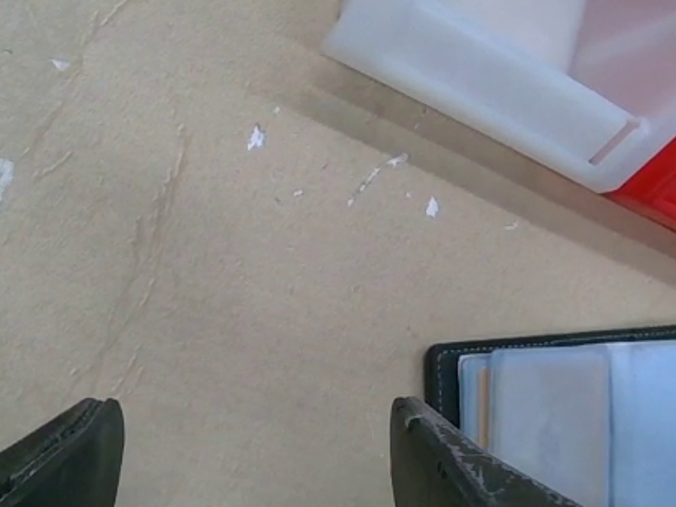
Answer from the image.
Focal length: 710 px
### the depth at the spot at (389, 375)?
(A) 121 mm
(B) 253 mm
B

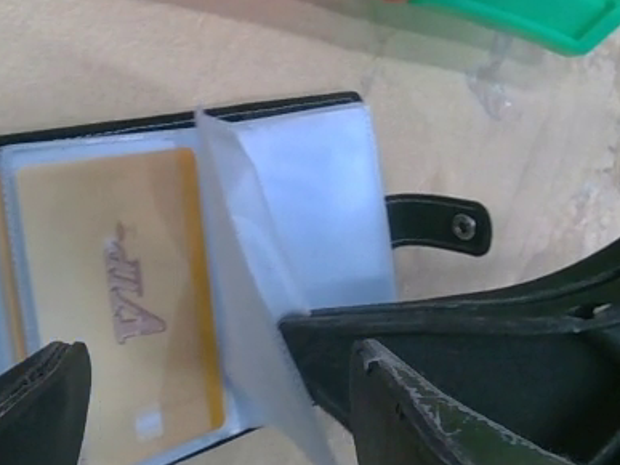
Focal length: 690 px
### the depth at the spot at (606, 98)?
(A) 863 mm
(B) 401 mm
B

